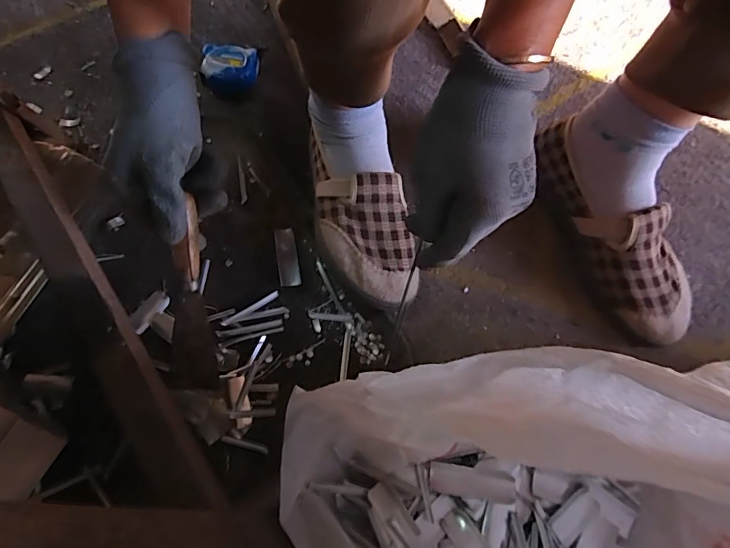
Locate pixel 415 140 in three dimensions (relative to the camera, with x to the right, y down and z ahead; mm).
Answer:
(62, -177, 588)

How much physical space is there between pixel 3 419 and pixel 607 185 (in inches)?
22.27

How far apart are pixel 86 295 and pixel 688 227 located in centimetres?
63.3

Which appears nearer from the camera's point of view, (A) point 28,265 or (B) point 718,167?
(A) point 28,265

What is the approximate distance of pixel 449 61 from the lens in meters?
0.616

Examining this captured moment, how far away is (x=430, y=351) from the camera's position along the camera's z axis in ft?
1.588

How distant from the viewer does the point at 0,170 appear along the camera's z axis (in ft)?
1.143

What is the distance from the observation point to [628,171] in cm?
45.3

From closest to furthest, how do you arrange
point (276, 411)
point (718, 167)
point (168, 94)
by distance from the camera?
point (168, 94) < point (276, 411) < point (718, 167)

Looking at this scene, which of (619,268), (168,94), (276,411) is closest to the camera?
(168,94)

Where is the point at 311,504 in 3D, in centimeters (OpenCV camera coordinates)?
(-4.7, 18.2, 38.3)

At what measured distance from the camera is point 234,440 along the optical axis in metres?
0.417

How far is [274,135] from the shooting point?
549 mm

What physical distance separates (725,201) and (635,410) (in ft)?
1.905

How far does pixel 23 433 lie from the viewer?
0.340m

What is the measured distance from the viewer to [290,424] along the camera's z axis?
14.78 inches

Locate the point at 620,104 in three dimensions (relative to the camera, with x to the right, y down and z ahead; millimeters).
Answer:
(231, -159, 433)

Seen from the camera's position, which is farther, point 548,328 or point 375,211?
point 548,328

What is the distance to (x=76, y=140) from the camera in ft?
1.655

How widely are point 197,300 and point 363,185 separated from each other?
18.7 centimetres

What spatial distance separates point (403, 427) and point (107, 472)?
10.67 inches

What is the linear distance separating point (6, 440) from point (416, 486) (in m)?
0.323

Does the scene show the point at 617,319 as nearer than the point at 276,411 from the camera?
No
